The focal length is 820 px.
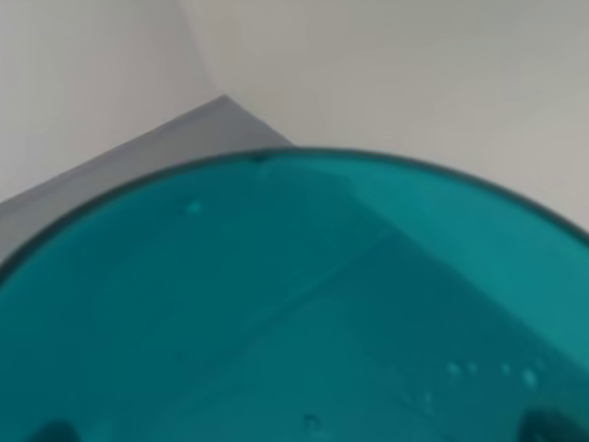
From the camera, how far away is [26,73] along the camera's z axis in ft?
1.608

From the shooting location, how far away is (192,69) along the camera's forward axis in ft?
1.842

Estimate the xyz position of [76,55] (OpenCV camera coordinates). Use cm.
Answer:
(-13.4, -10.2, 50.3)

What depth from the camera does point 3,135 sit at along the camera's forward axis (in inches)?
19.80

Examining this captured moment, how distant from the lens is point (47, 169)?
21.10 inches

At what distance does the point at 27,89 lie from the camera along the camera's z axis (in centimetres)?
49.6

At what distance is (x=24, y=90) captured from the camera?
19.51 inches

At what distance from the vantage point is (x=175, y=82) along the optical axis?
558mm

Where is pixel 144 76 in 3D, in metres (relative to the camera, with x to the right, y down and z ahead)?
(-0.099, -0.096, 0.540)

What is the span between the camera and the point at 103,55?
514mm

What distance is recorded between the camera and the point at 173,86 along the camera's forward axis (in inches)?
22.04
